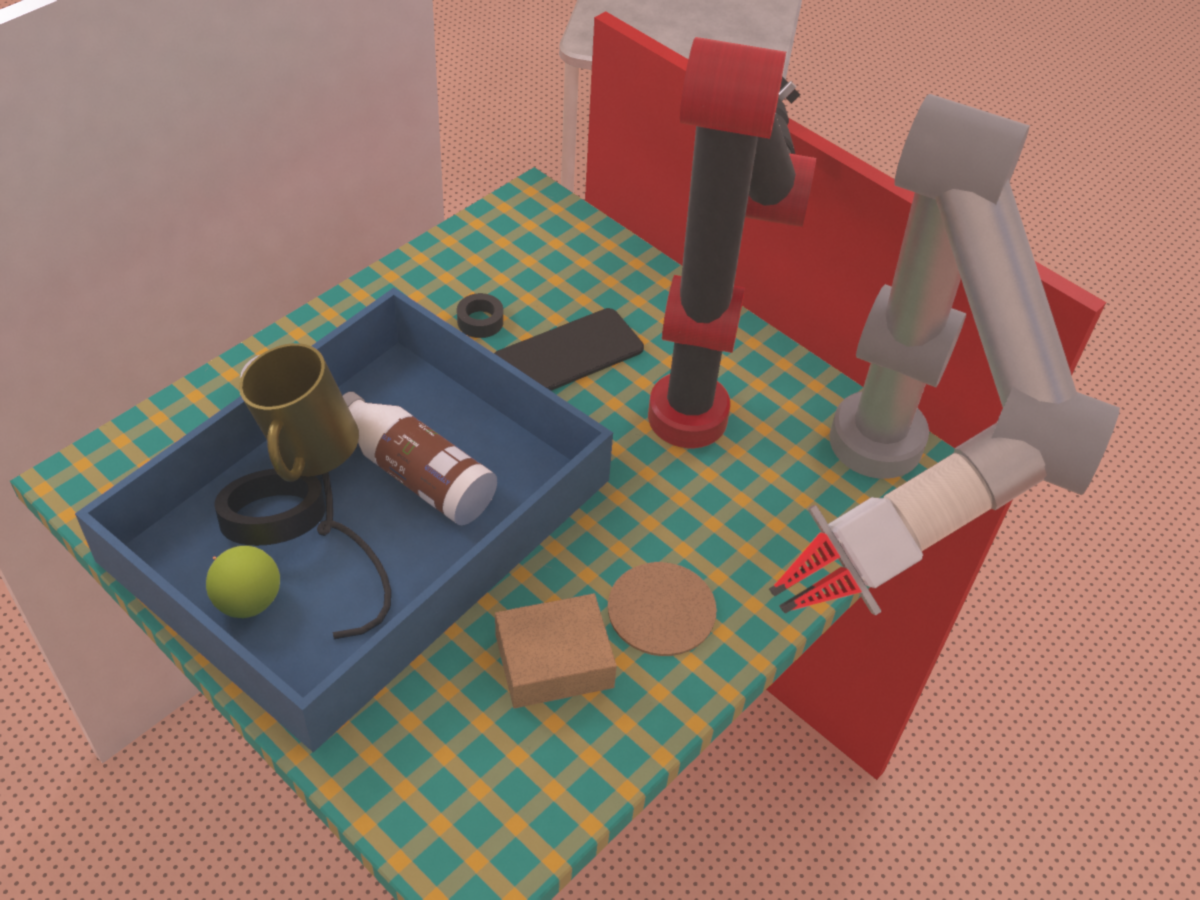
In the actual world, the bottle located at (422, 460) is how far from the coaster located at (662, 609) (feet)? 0.9
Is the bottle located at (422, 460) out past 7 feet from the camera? nope
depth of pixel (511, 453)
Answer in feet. 4.5
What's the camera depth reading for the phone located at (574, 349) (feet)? 4.8
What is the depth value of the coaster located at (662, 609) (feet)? 4.1
